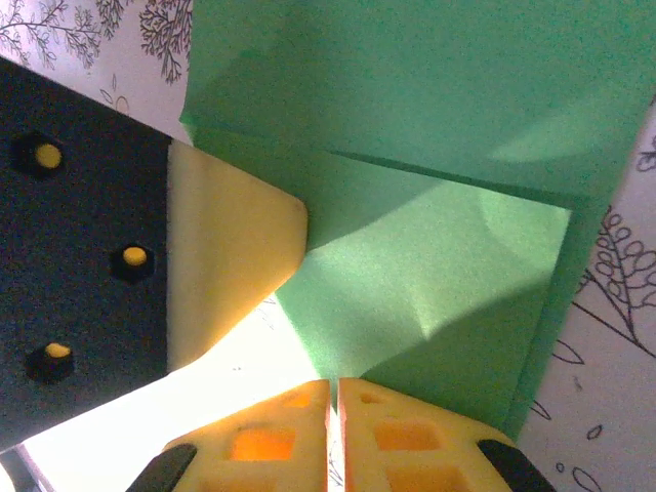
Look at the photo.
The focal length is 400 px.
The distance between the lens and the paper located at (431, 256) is 75 millimeters.
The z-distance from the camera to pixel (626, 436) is 63 millimeters.
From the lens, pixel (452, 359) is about 76 millimeters away.
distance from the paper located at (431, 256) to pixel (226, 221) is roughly 38 millimeters
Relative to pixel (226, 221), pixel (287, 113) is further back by 25 millimeters.
